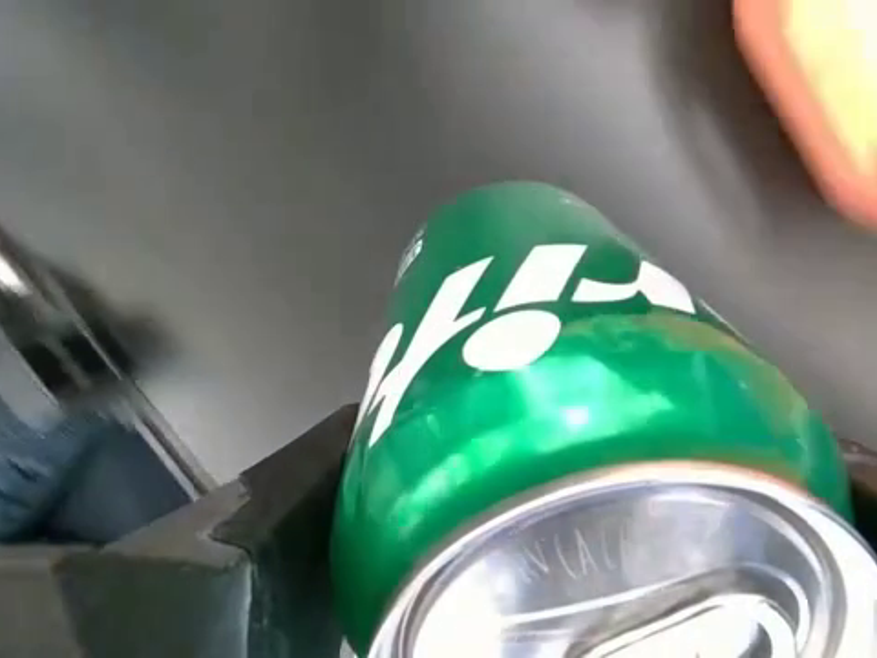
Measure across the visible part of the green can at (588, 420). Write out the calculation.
Actual size ≈ 6.3 cm
Edge pixels: (357, 420), (821, 420)
Size in the image = 821 - 357 = 464 px
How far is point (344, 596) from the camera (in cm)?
7.2
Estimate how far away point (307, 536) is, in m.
0.075
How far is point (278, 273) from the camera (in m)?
0.322
